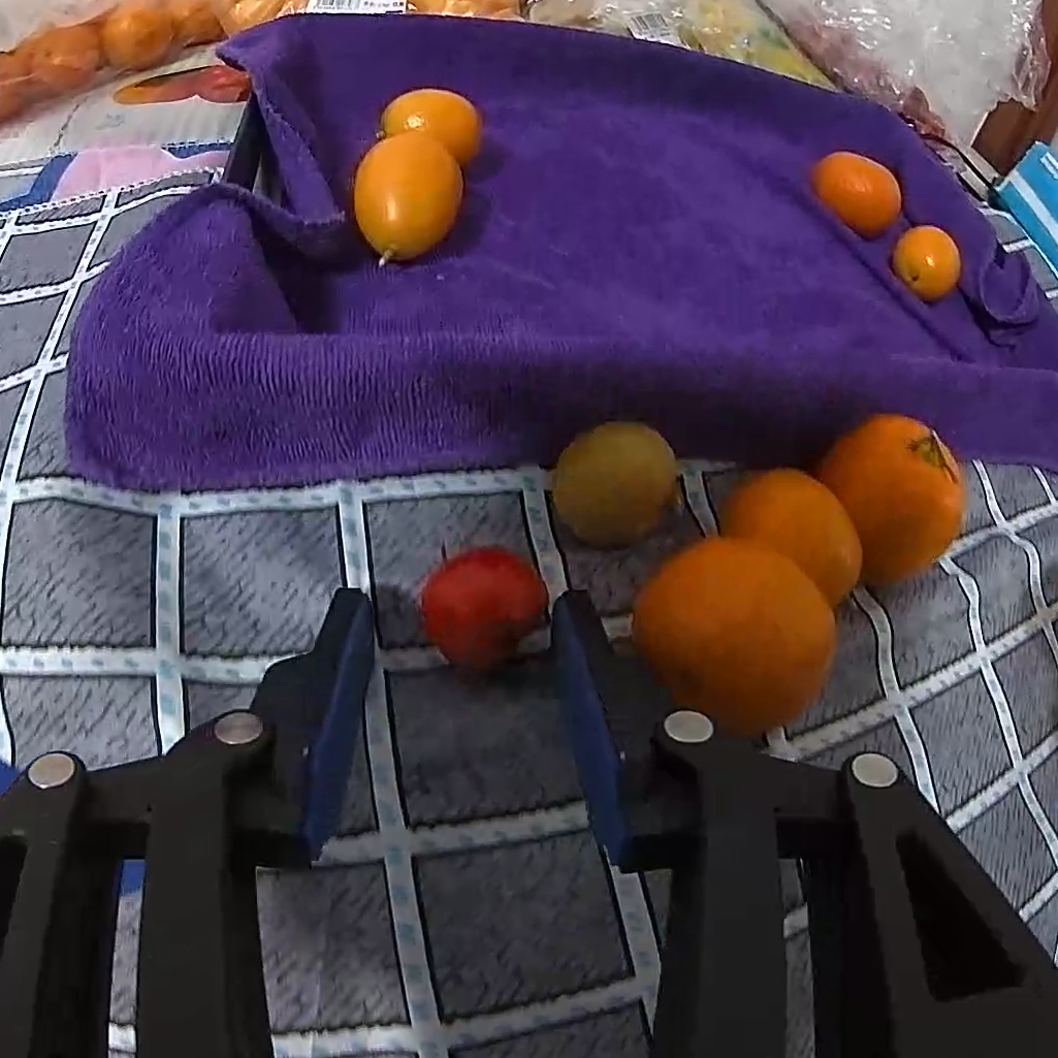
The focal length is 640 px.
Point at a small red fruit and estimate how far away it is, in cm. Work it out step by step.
Position in the image: (480, 598)
Edge pixels: (438, 647), (525, 560)
Size in pixels = √((525 − 438)² + (647 − 560)²) = 123 px
Real size ≈ 2.3 cm
Depth = focal length × real size ÷ size in pixels = 640 × 2.3 ÷ 123 = 12.0 cm
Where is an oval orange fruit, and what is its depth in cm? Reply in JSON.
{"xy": [898, 481], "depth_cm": 12.3}
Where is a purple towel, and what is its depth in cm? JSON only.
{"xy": [646, 258], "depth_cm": 19.6}
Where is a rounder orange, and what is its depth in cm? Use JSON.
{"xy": [732, 626], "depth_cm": 10.1}
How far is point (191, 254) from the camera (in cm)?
12.7
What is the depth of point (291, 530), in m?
0.13
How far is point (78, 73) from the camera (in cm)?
24.3
